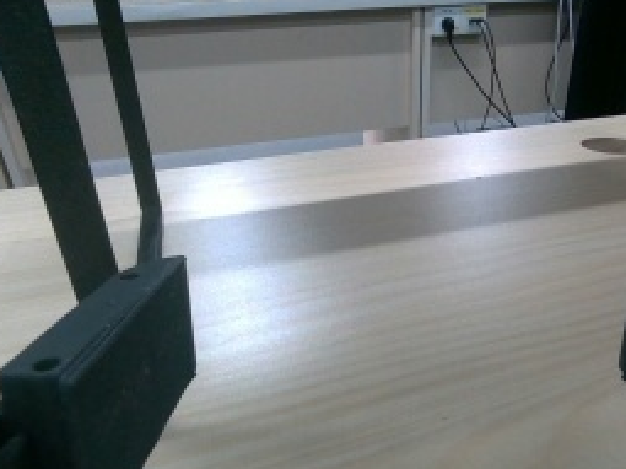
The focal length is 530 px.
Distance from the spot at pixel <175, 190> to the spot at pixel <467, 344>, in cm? around 24.9cm
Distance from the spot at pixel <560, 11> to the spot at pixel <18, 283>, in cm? around 173.2cm
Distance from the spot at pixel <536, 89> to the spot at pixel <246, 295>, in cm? around 169.7cm
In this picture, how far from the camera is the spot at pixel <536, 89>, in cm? around 167.9cm
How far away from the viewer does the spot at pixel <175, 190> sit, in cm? around 38.2cm
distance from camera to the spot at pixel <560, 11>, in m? around 1.568m
